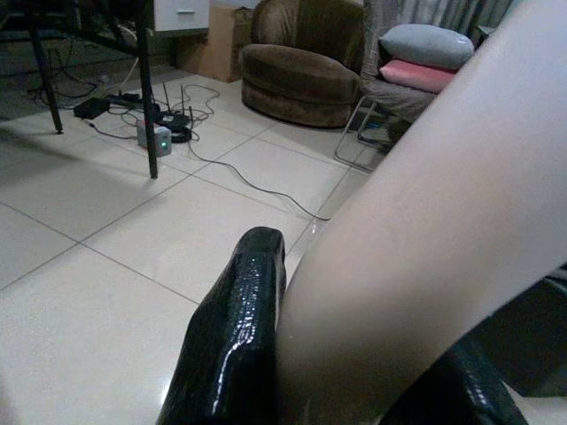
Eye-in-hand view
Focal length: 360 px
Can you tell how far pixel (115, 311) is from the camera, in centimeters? 79.9 cm.
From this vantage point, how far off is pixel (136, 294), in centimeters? 84.1 cm.
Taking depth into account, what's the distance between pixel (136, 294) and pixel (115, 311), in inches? 2.3 in.
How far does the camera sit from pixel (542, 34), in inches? 2.7 in.
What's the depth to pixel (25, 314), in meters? 0.761 m.
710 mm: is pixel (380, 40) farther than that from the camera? Yes.
